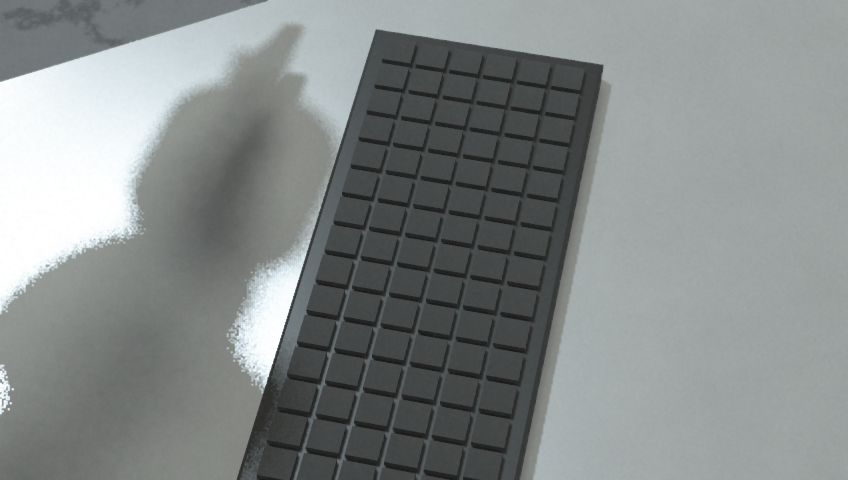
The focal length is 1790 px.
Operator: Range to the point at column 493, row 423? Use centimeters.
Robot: 85.5
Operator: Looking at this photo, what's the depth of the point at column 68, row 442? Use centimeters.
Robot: 86.9
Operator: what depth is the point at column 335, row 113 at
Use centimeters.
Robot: 99.2
